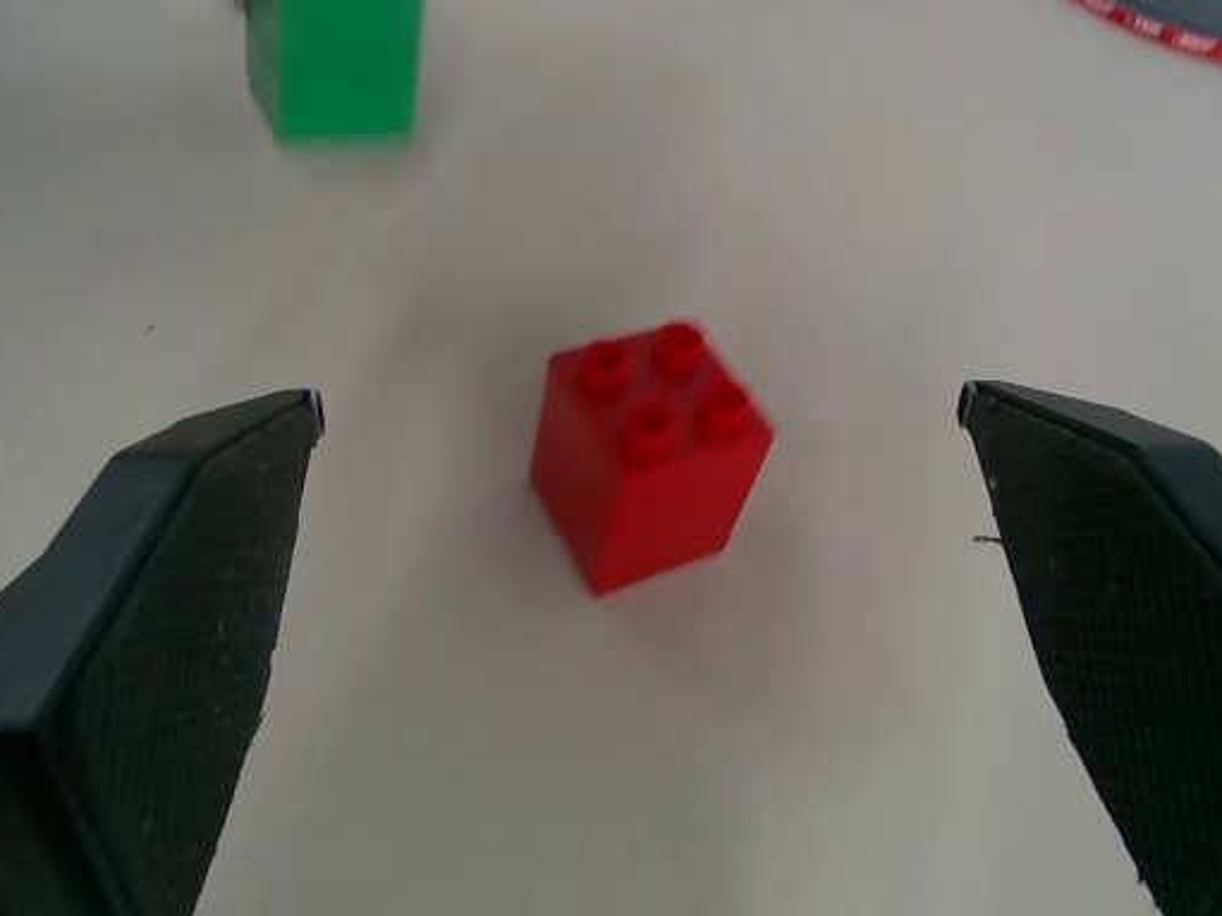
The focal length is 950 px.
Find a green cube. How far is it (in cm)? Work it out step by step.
Position in the image: (338, 8)
Edge pixels: (247, 29), (419, 29)
Size in the image = 419 - 247 = 172 px
Actual size ≈ 4.2 cm
Depth = focal length × actual size / size in the image = 950 × 4.2 / 172 = 23.2 cm
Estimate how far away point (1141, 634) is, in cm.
7.1
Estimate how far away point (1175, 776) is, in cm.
6.8
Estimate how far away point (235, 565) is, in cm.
7.8
